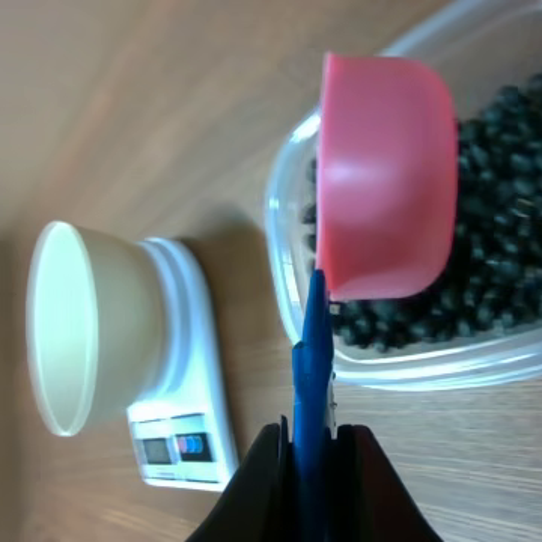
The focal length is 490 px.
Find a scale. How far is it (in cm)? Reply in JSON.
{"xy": [185, 456], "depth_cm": 40.8}
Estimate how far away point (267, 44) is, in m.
0.355
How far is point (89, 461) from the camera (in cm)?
63.8
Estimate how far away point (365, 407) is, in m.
0.286
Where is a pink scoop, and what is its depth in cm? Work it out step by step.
Pixel: (387, 130)
Opposite edges: (385, 296), (389, 57)
Apparent span = √((389 − 385)² + (296 − 57)²) = 239 px
Physical span ≈ 6.6 cm
Depth = focal length × physical span / apparent span = 490 × 6.6 / 239 = 13.5 cm
